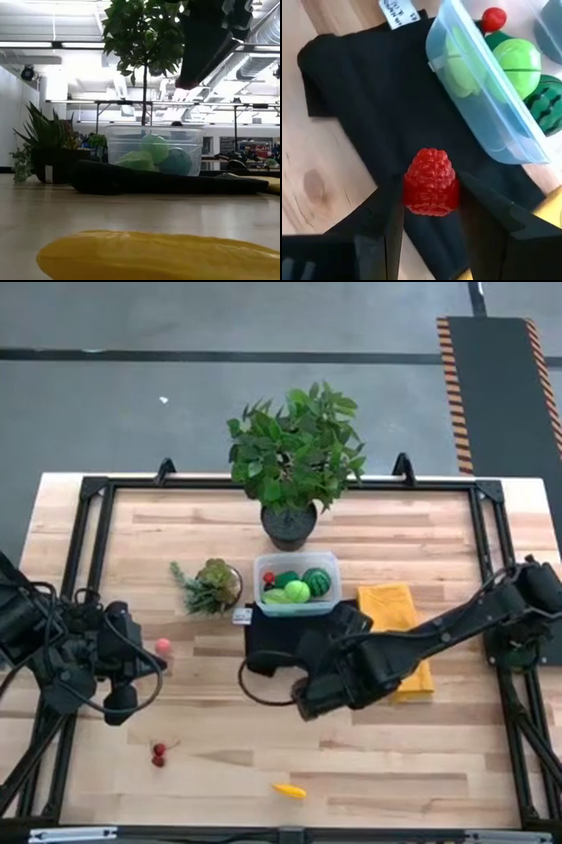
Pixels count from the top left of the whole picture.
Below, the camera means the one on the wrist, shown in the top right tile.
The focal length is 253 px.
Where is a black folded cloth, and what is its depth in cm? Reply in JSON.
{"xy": [380, 101], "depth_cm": 22.6}
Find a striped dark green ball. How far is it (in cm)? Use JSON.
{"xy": [547, 104], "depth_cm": 22.3}
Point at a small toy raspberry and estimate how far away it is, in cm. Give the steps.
Pixel: (428, 183)
Opposite edges: (430, 148), (430, 215)
Size in pixels = 215 - 148 = 67 px
True size ~ 2.7 cm
Depth = focal length * true size / size in pixels = 253 * 2.7 / 67 = 10.2 cm
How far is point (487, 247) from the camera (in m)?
0.07
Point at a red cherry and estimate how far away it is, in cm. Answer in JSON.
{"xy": [493, 18], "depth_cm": 25.8}
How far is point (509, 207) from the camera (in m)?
0.07
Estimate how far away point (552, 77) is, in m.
0.23
